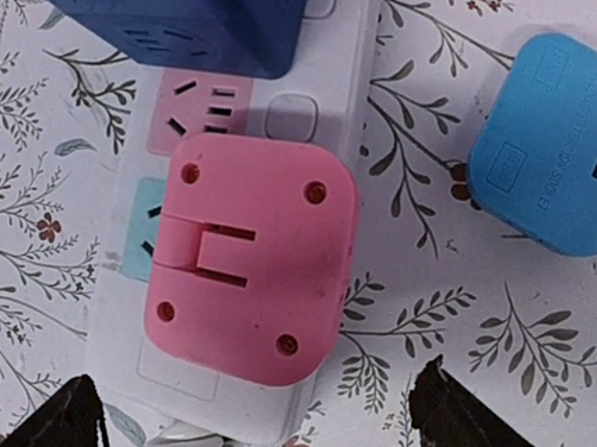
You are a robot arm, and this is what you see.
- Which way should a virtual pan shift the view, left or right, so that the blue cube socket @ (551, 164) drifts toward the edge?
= left
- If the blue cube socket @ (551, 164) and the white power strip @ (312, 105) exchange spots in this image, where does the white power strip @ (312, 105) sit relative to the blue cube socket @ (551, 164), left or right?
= right
